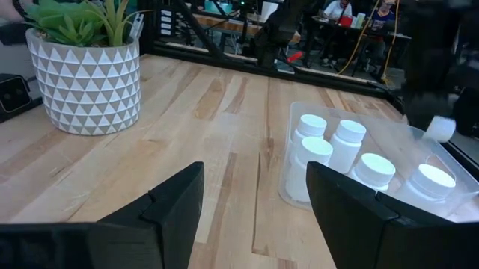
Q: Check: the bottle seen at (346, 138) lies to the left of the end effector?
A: no
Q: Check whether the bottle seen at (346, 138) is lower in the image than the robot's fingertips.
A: No.
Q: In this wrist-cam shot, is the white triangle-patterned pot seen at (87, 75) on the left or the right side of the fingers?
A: Looks like left.
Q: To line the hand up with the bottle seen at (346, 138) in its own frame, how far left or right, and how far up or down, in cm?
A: Move the gripper 13.3 cm right and 6.5 cm down.
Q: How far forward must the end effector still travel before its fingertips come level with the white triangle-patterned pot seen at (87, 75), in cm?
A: 20.9 cm ahead.
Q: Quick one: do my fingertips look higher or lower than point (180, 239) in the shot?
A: In the shot, the fingertips appear higher than point (180, 239).
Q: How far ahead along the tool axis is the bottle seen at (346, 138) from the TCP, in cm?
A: It's 20.4 cm.
